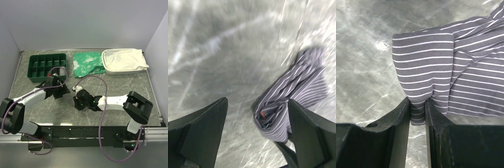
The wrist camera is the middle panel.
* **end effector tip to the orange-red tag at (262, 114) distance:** 0.067 m
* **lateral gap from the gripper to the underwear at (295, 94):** 0.058 m to the right
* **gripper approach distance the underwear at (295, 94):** 0.050 m
